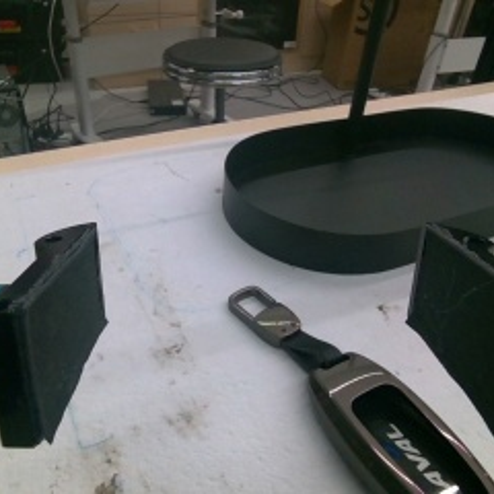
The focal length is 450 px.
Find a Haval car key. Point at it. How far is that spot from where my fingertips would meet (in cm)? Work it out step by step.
Where the fingertips would meet: at (256, 276), depth ~ 11.4 cm
Haval car key: at (404, 453), depth ~ 17.3 cm
Forward = object depth - fingertip depth = 17.3 - 11.4 = 5.9 cm
Right of the fingertips ~ 6.3 cm
Down from the fingertips ~ 7.3 cm
Total distance = sqrt(forward**2 + right**2 + down**2) = sqrt(5.9**2 + 6.3**2 + 7.3**2) = 11.3 cm
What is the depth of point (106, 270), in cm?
27.0
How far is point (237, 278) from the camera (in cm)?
26.7
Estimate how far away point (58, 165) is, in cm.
37.4
